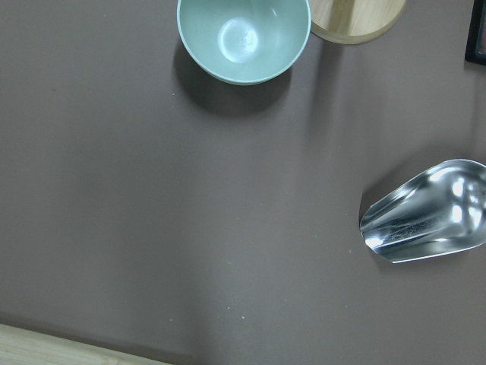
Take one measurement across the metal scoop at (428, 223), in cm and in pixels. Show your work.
Physical size ≈ 9.3 cm
Edge pixels: (418, 174), (435, 256)
Apparent size = √((435 − 418)² + (256 − 174)²) = 84 px
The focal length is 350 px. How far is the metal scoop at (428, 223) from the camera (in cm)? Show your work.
Distance = focal length × physical size / apparent size = 350 × 9.3 / 84 = 38.8 cm
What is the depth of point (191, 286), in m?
0.391
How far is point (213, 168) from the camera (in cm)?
39.8
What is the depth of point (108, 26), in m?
0.396
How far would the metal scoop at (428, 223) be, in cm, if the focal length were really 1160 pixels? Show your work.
Distance = focal length × physical size / apparent size = 1160 × 9.3 / 84 = 128.4 cm
